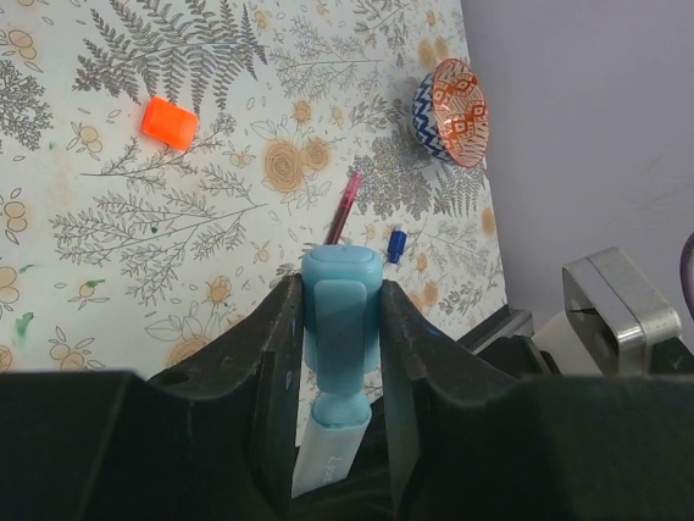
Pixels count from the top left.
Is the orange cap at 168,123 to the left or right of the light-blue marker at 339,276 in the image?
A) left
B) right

A) left

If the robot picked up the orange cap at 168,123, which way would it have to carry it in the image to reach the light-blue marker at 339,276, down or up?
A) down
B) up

A) down

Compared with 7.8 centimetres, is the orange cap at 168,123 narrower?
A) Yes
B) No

A) Yes

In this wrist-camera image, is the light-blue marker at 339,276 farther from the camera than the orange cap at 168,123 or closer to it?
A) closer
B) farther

A) closer

